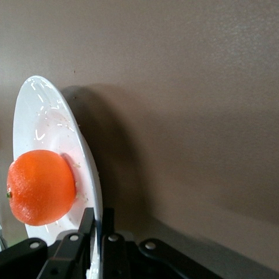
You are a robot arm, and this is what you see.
the orange at (41, 188) physical width:
0.060 metres
nearer of the orange at (41, 188) and the plate at (41, 115):
the orange
